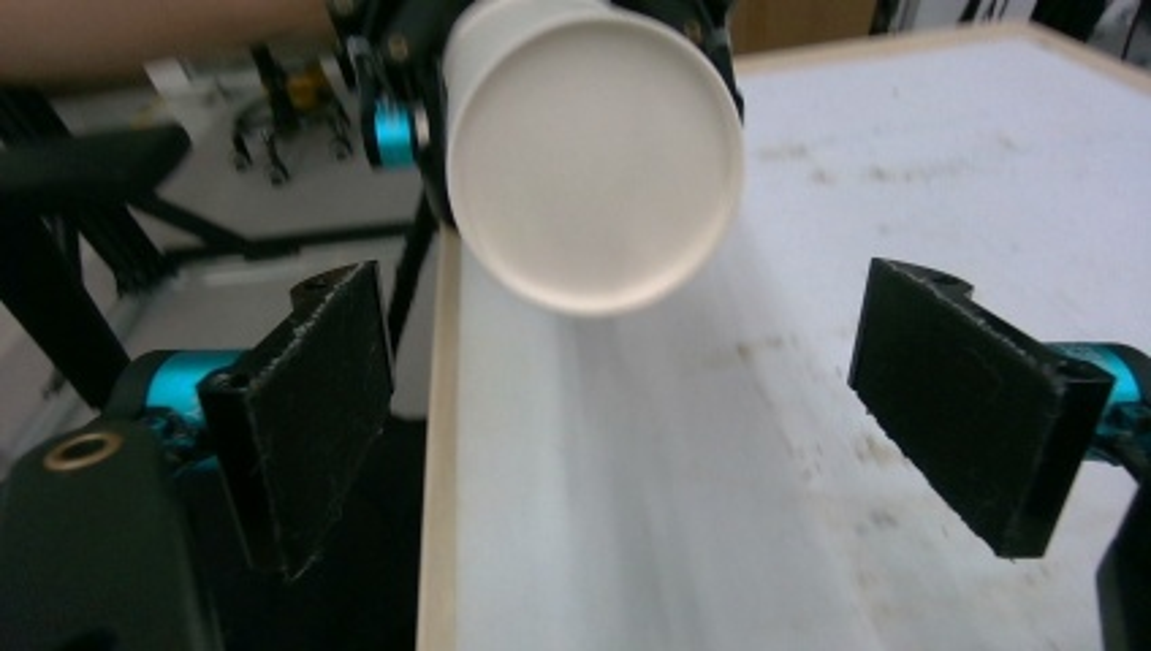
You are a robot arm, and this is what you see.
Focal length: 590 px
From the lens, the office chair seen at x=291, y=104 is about 2.080 metres away.
